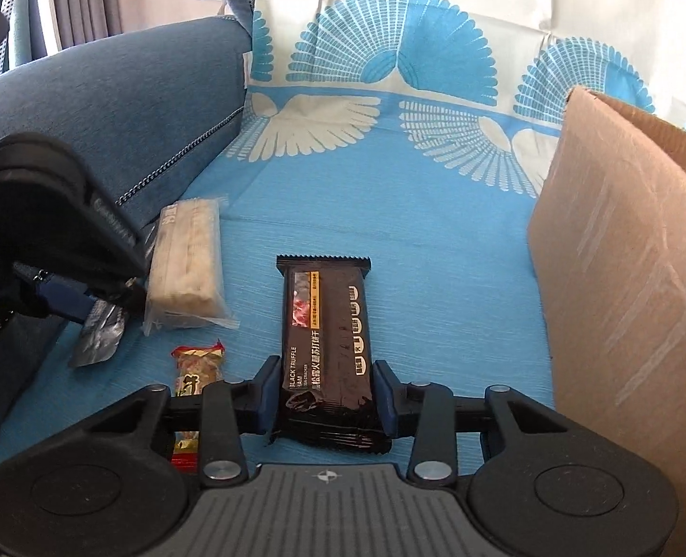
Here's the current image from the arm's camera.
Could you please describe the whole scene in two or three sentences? Several wrapped snack-like packets, including a dark brown one in the middle, lie on a blue cloth with a white fan-shaped pattern. A cardboard box stands on the right and a blue upholstered armrest is on the left. Black gripper fingers reach in from the bottom of the view.
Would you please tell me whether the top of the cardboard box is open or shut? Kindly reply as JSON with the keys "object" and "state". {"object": "cardboard box", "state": "open"}
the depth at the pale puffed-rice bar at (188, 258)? Roughly 19.6 centimeters.
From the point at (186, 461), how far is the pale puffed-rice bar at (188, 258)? Roughly 12.0 centimeters.
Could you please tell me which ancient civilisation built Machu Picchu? Machu Picchu was built by the Inca.
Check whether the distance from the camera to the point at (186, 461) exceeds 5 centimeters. Yep.
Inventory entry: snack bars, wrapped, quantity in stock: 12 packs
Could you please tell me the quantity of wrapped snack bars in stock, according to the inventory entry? 12 packs
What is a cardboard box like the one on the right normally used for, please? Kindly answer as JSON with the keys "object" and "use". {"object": "cardboard box", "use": "storing or carrying things"}
